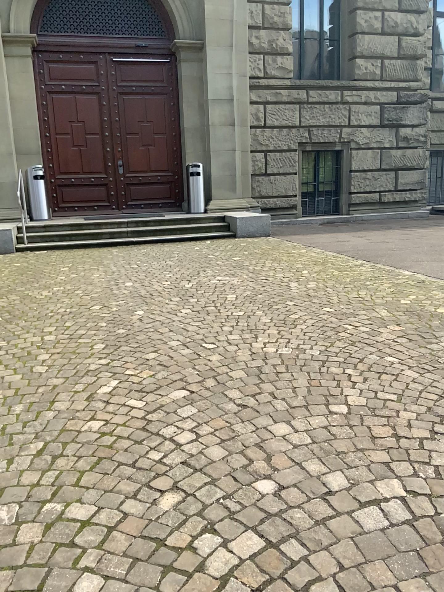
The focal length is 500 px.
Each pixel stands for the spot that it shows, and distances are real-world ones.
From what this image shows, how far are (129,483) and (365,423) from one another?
3.79 feet

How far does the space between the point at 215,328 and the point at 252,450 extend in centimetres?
180

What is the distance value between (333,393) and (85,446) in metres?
1.34

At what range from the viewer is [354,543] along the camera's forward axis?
5.33 ft

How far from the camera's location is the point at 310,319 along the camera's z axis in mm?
4156

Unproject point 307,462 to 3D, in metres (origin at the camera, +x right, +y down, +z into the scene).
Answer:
(0.37, 0.73, 2.09)

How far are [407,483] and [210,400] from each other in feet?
3.67

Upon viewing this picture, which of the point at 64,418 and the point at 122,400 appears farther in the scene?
the point at 122,400

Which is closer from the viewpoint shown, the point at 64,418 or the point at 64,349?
the point at 64,418

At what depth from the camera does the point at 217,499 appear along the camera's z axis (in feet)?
6.11

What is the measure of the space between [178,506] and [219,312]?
2.63 metres

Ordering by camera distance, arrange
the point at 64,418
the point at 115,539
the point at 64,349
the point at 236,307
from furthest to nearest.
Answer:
1. the point at 236,307
2. the point at 64,349
3. the point at 64,418
4. the point at 115,539

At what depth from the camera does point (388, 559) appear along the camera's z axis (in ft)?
5.10

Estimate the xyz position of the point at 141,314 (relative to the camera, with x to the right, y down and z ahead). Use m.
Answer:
(-0.71, 0.22, 4.41)

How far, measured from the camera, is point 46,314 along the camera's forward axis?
181 inches

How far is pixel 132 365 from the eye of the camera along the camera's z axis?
3.24m

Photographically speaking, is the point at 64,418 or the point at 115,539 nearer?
the point at 115,539

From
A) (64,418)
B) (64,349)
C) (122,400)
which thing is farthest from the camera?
(64,349)

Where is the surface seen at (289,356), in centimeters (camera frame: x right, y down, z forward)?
(46, 45, 333)

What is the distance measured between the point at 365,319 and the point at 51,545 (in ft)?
10.3

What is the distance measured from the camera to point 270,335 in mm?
3750

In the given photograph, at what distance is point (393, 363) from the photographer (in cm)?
317

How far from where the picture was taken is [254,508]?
1802mm
